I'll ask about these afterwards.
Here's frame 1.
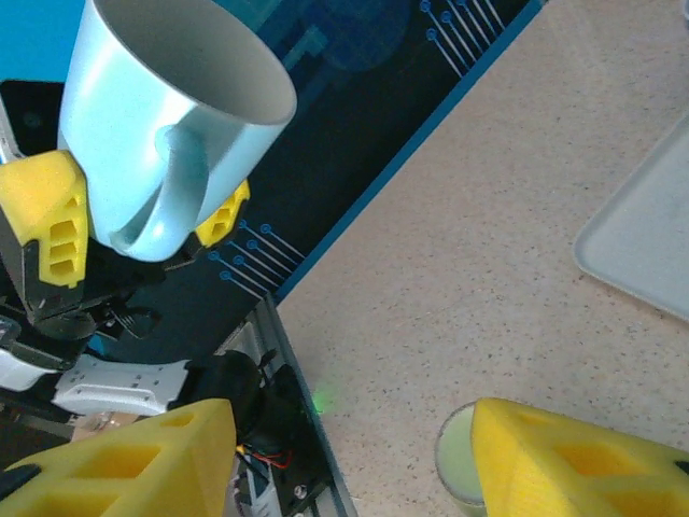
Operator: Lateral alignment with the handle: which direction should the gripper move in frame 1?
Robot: left
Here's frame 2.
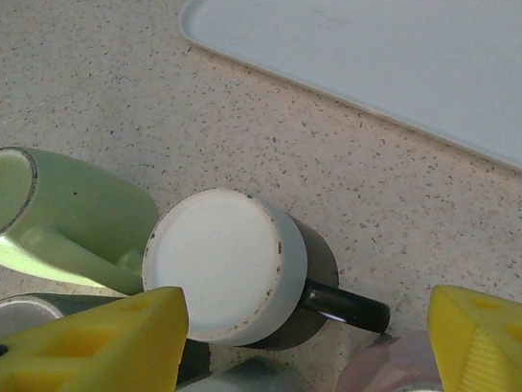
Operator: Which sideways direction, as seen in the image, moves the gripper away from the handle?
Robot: left
